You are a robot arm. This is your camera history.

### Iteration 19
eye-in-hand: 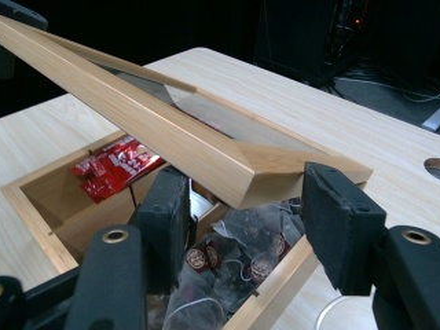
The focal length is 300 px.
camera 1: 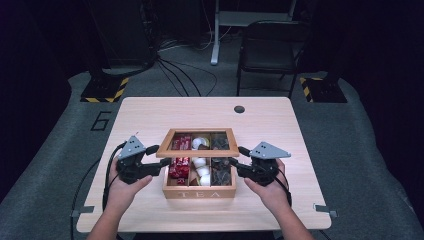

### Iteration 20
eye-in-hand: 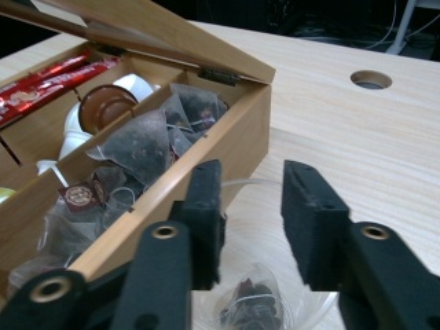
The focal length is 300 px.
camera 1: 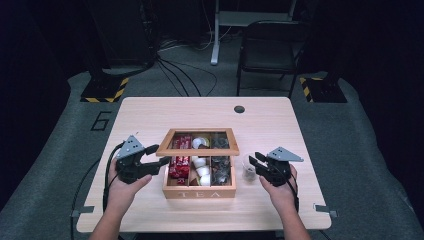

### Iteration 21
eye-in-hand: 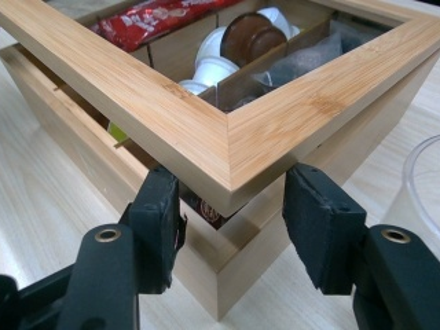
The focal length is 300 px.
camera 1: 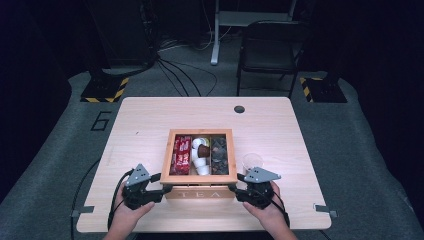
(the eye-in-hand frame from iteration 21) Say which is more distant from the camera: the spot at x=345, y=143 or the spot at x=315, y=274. spot at x=345, y=143
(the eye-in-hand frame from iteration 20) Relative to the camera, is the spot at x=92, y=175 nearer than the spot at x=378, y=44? Yep
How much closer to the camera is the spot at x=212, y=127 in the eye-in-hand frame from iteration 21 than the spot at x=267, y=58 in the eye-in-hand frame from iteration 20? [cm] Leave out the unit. 34.7
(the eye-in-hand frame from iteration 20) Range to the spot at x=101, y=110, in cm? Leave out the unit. 22.9
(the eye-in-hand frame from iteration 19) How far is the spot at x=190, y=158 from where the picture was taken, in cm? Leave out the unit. 8.3
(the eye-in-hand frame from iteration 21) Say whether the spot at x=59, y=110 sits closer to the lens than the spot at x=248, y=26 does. Yep
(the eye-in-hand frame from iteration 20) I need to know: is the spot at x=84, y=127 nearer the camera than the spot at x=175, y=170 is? Nope
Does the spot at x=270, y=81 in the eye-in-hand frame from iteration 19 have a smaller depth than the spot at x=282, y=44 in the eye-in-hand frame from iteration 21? Nope
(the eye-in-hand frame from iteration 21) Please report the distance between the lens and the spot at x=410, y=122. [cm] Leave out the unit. 27.1
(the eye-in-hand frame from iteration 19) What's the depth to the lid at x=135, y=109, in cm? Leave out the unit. 9.8
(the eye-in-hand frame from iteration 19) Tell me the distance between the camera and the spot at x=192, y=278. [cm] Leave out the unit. 21.0
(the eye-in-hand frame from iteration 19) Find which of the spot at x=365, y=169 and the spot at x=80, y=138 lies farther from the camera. spot at x=80, y=138
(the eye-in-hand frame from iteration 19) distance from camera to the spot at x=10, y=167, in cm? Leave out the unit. 38.4
